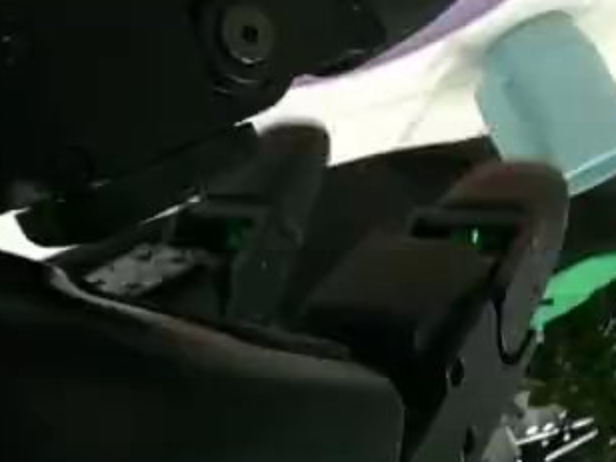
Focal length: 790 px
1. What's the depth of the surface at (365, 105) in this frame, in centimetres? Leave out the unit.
47.3
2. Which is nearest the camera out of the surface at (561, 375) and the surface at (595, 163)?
surface at (595, 163)
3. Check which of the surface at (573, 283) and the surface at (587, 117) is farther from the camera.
surface at (573, 283)
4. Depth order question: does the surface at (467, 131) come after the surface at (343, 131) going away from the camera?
yes
